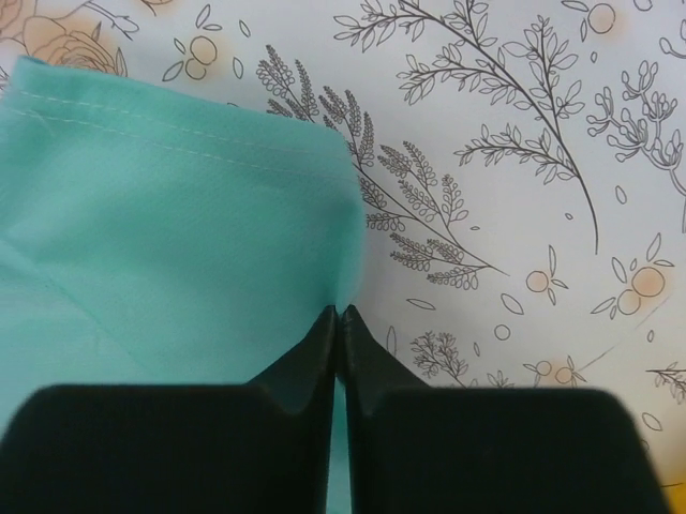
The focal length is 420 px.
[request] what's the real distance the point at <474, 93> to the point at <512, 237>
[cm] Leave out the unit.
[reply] 5
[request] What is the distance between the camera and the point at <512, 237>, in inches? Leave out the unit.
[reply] 6
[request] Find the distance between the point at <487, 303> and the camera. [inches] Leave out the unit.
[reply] 6
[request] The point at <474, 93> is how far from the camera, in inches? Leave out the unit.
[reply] 6
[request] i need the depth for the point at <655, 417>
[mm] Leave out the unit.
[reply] 167
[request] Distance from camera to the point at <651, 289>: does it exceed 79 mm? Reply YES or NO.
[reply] YES
